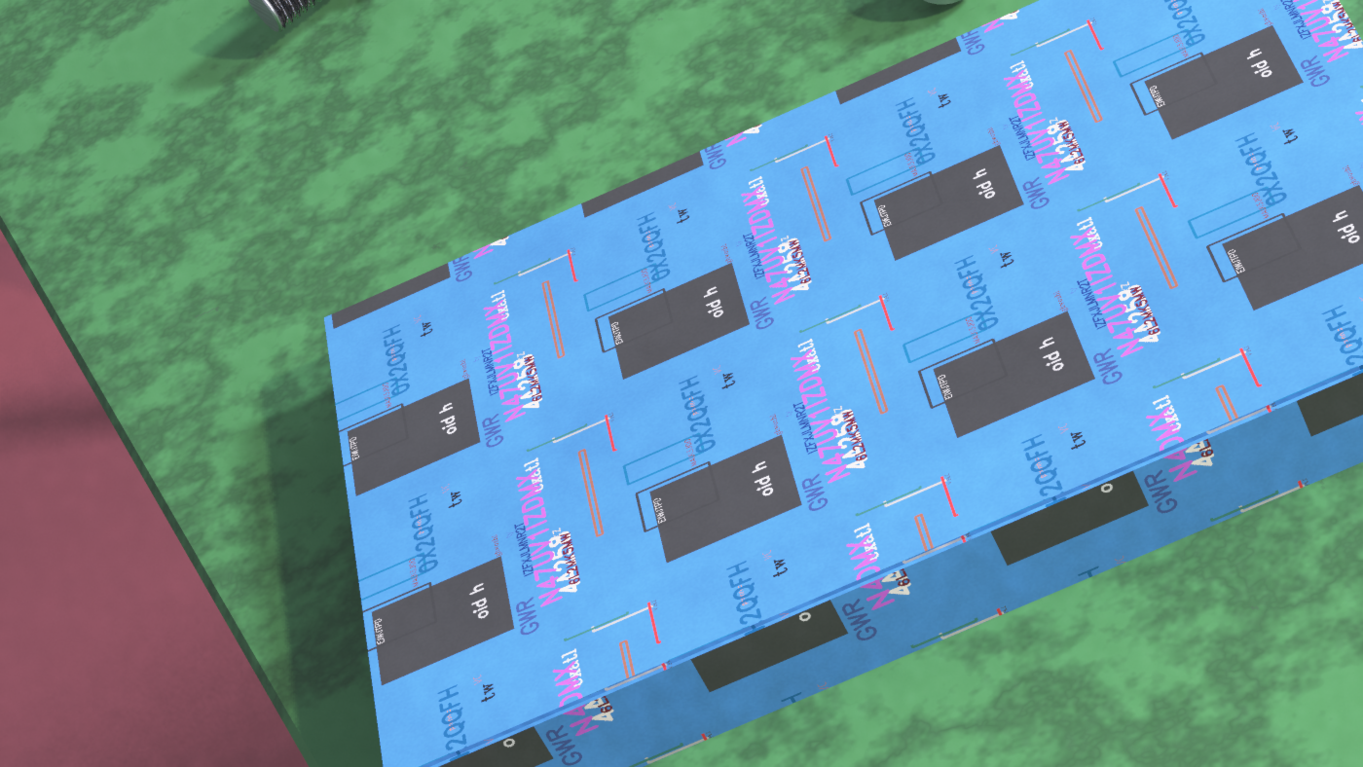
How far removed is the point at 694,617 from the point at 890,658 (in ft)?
0.13

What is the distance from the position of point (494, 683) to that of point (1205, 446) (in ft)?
0.49

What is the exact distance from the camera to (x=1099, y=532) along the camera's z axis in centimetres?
74.8

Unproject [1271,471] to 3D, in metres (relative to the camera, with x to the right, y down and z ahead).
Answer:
(0.116, 0.017, 0.746)

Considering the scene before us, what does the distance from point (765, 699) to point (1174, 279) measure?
0.393ft

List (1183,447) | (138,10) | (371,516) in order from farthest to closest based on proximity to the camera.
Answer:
1. (138,10)
2. (371,516)
3. (1183,447)

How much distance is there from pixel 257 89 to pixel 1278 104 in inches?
12.85

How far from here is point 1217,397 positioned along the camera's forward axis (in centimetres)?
74.5

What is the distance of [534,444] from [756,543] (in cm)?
7.4

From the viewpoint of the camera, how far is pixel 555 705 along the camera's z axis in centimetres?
75.6

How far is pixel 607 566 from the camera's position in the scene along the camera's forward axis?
2.562 feet

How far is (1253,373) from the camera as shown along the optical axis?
74.6 cm

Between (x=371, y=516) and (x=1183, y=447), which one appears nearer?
(x=1183, y=447)

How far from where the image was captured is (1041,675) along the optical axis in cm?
74.0

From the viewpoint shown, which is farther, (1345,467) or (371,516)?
(371,516)

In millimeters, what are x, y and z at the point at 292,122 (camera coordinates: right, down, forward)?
(-103, -69, 1005)

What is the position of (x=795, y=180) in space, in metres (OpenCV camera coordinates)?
(0.026, -0.046, 0.855)

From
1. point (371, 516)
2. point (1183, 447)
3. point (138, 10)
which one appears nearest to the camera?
point (1183, 447)

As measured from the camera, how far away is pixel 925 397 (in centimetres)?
78.0

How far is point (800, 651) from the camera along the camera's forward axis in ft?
2.48

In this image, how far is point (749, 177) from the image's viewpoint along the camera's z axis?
0.86 m

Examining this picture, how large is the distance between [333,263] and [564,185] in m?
0.06
